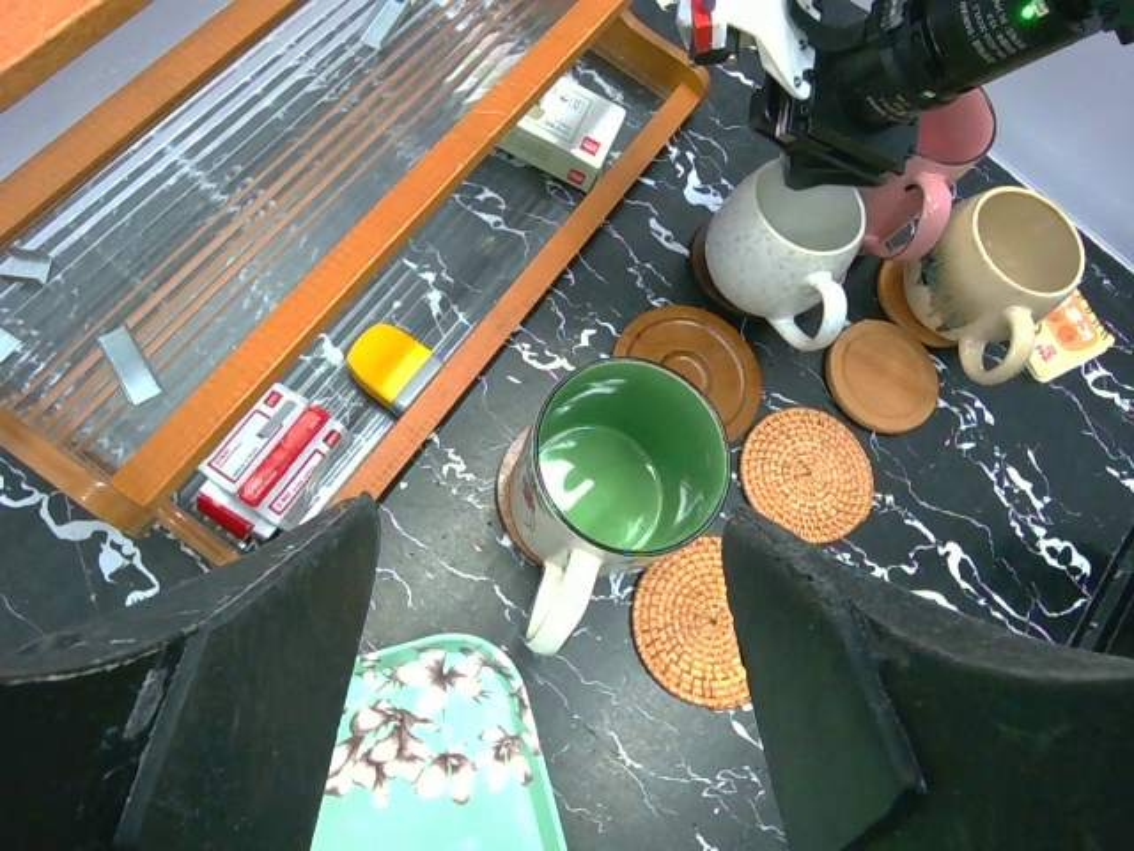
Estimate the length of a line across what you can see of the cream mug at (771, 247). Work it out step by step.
Real size ~ 9.6 cm
Edge pixels: (708, 223), (843, 275)
Size in pixels = sqrt((843 - 708)**2 + (275 - 223)**2) = 145 px
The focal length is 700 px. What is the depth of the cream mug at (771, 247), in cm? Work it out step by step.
Depth = focal length * real size / size in pixels = 700 * 9.6 / 145 = 46.3 cm
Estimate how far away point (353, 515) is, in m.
0.134
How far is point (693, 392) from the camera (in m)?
0.356
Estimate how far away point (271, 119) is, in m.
0.381
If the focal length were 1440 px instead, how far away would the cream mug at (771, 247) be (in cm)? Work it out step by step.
Depth = focal length * real size / size in pixels = 1440 * 9.6 / 145 = 95.3 cm
